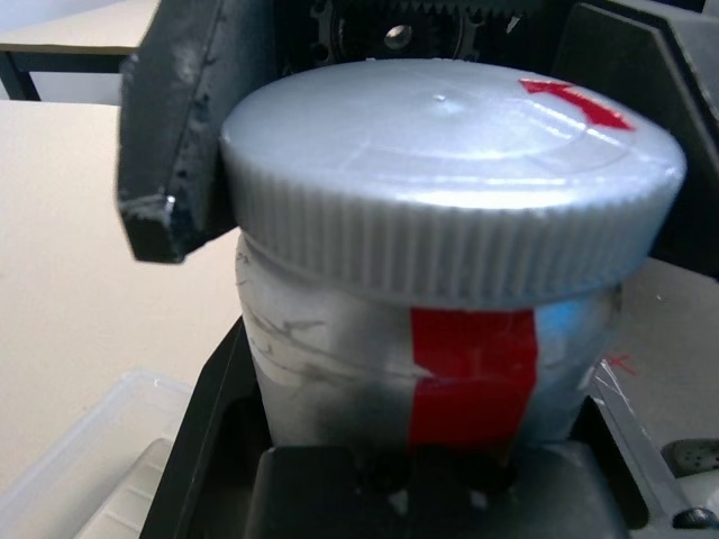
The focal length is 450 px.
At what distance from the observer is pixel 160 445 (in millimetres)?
226

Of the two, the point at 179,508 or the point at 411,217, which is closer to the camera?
the point at 411,217

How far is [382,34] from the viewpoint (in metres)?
0.106

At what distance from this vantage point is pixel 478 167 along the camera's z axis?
0.160ft

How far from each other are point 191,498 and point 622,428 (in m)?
0.070

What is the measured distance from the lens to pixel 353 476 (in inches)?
2.26

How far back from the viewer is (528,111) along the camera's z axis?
60 millimetres

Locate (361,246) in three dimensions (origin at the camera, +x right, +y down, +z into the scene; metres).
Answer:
(0.000, -0.003, 0.048)

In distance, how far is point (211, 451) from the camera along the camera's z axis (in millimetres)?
73

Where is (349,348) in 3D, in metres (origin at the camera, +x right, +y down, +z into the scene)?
(-0.002, 0.010, 0.056)

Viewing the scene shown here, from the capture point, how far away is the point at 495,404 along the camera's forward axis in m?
0.058

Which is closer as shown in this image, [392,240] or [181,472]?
[392,240]

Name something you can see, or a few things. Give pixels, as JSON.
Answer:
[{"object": "clear whitish plastic box", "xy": [79, 460]}]

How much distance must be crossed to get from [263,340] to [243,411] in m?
0.026

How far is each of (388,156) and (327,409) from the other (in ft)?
0.117

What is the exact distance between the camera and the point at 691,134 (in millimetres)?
56
